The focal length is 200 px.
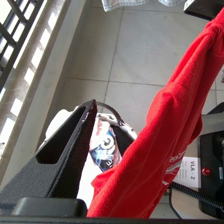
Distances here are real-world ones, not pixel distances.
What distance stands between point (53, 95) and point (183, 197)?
788 mm

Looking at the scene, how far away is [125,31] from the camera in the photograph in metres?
1.321

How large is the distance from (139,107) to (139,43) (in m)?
0.445

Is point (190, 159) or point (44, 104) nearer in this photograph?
point (190, 159)

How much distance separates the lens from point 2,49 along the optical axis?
90.8 centimetres

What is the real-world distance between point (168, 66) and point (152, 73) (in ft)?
0.352

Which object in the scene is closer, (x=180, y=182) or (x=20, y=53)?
(x=180, y=182)

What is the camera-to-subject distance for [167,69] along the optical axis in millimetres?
1167

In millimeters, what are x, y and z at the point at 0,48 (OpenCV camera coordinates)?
(-444, -256, 910)

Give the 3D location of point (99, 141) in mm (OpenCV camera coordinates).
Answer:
(-37, 95, 678)

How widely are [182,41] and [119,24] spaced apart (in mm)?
424

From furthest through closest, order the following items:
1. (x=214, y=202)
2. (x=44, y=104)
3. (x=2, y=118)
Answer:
(x=44, y=104), (x=2, y=118), (x=214, y=202)

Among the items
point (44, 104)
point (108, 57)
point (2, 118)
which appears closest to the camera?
point (2, 118)

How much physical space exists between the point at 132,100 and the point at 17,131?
1.836ft

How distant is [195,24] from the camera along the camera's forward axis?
51.28 inches

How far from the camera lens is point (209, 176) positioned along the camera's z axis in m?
0.655

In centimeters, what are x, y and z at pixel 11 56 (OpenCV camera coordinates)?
(-39.5, -22.2, 89.7)

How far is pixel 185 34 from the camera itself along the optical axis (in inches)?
50.02

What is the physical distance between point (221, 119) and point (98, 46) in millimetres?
871

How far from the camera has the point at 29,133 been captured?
0.923m

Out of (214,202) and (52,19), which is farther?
(52,19)

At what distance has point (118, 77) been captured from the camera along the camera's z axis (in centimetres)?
118.2

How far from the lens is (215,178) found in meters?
0.651
